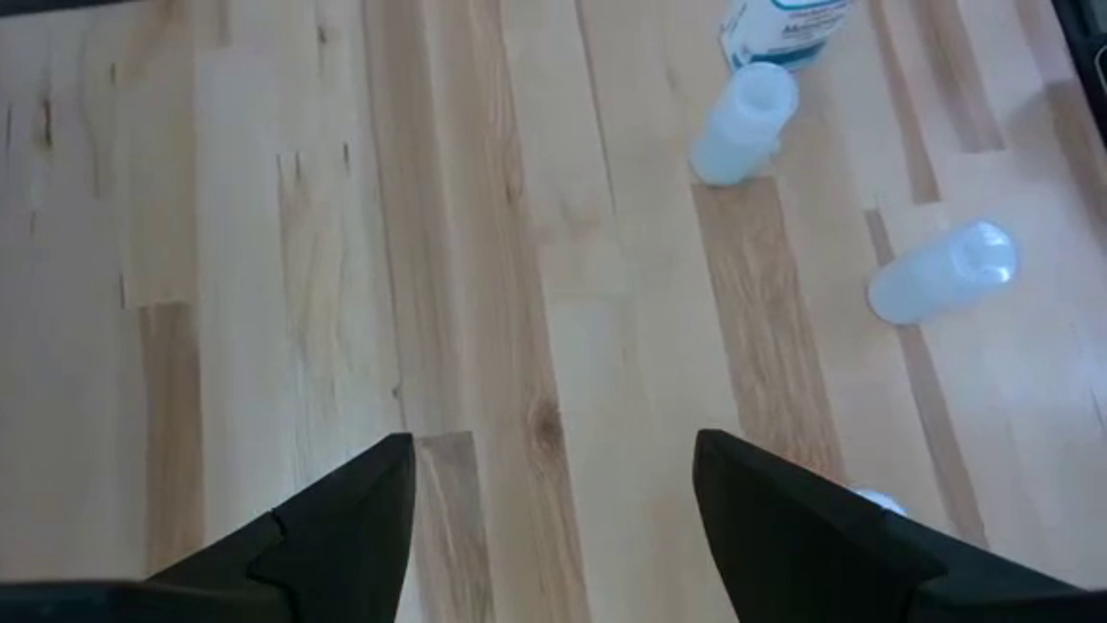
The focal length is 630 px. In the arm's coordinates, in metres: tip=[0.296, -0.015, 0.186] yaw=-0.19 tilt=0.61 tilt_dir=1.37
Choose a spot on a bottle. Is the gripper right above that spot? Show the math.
Bottle: pixel (963, 266)
Spot straight below the gripper: (518, 500)
Offset right in the picture ≈ 0.189 m
Offset up in the picture ≈ 0.094 m
Picture right, in the arm's axes = (cos(yaw), sin(yaw)) = (cos(-0.19), sin(-0.19)) = (0.982, -0.189)
Picture up, in the arm's axes = (-sin(yaw), cos(yaw)) = (0.189, 0.982)
Move = offset right × picture right + offset up × picture up = 0.189 × (0.982, -0.189) + 0.094 × (0.189, 0.982) = (0.203, 0.057) m
Goal = tip + move = (0.296, -0.015) + (0.203, 0.057) = (0.499, 0.042) m
Distance to move = √(0.203² + 0.057²) = 0.211 m
Lined up (within 0.02 m)? 0.211 ≥ 0.02, so no
